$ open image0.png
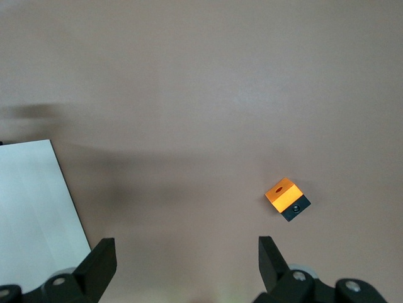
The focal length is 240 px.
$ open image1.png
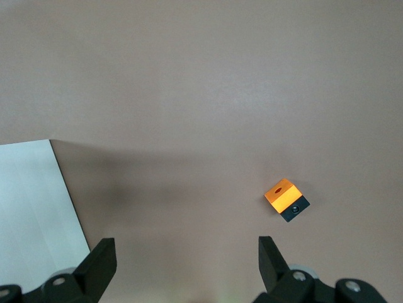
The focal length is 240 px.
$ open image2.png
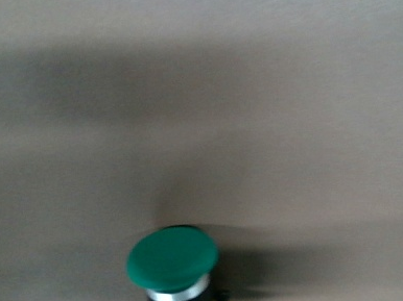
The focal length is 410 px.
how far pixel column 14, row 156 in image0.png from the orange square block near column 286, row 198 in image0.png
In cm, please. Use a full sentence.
As the crow flies, pixel column 14, row 156 in image0.png to the orange square block near column 286, row 198 in image0.png is 61.4 centimeters.

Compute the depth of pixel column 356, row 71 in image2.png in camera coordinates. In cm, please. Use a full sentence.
The distance from the camera to pixel column 356, row 71 in image2.png is 15.8 centimeters.

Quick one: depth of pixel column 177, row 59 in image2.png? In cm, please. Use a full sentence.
The estimated depth of pixel column 177, row 59 in image2.png from the camera is 16.3 centimeters.

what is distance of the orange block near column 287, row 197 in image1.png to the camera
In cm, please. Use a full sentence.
From the lens, the orange block near column 287, row 197 in image1.png is about 58.5 centimeters away.

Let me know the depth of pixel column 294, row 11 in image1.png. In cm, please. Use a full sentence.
Pixel column 294, row 11 in image1.png is at a depth of 59.5 centimeters.

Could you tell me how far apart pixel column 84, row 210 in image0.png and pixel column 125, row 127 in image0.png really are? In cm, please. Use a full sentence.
Measured in 3D, the distance from pixel column 84, row 210 in image0.png to pixel column 125, row 127 in image0.png is 26.3 centimeters.

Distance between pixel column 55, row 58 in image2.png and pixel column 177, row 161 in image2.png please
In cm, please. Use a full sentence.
The Euclidean distance from pixel column 55, row 58 in image2.png to pixel column 177, row 161 in image2.png measures 6.4 centimeters.

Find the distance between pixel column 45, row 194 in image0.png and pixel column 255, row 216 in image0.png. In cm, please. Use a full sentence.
The actual distance between pixel column 45, row 194 in image0.png and pixel column 255, row 216 in image0.png is close to 53.4 centimeters.

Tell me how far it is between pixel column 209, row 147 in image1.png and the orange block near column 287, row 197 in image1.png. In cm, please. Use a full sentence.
The estimated distance from the orange block near column 287, row 197 in image1.png to pixel column 209, row 147 in image1.png is 22.9 centimeters.

